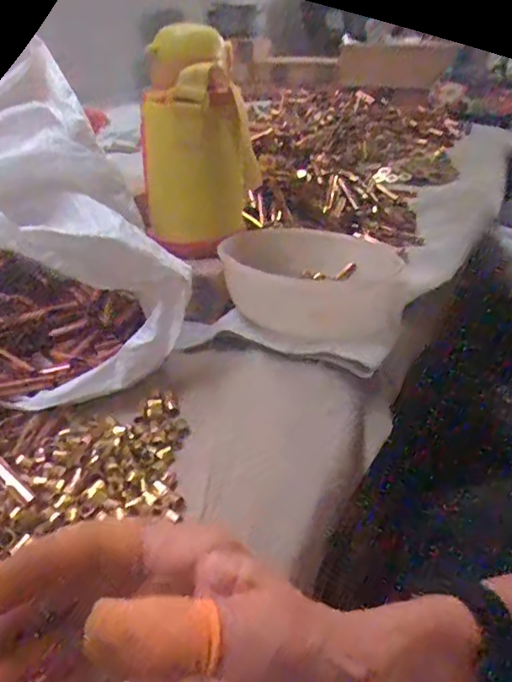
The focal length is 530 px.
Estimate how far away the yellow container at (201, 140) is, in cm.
49.0
